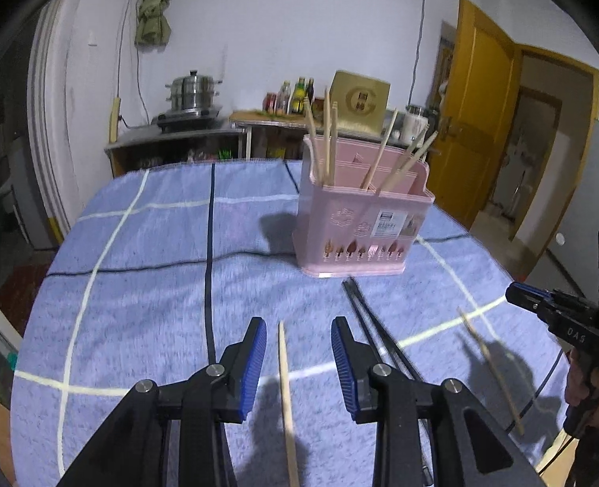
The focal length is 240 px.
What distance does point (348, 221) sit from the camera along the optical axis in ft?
0.816

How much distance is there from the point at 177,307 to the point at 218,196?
0.242 metres

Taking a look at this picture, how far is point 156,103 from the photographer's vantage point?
117.4 cm

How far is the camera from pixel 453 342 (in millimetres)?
217

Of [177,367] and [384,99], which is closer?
[177,367]

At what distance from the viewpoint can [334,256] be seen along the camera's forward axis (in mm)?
276

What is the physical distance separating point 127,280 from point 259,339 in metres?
0.228

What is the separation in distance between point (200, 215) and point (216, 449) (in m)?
0.352

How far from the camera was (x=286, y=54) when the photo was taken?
1.175m

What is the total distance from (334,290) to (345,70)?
62.74 inches

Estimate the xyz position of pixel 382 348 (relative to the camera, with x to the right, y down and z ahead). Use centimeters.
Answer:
(8.1, 10.0, 21.0)

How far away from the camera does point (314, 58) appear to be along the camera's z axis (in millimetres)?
1216

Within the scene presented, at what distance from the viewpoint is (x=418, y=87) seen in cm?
137.4

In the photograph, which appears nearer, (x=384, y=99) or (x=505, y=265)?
(x=384, y=99)

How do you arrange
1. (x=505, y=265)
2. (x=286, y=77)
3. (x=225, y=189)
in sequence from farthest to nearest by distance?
(x=505, y=265)
(x=286, y=77)
(x=225, y=189)

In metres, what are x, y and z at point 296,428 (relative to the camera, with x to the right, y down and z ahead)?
(-0.003, 0.137, 0.143)

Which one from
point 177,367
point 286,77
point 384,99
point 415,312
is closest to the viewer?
point 177,367

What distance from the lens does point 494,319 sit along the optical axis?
0.248 meters

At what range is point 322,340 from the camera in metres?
0.212

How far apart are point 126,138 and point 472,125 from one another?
211.5 cm

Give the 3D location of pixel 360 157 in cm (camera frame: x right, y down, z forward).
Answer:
(8.0, -11.5, 29.9)

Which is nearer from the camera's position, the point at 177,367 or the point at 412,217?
the point at 177,367

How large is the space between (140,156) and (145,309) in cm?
124.4
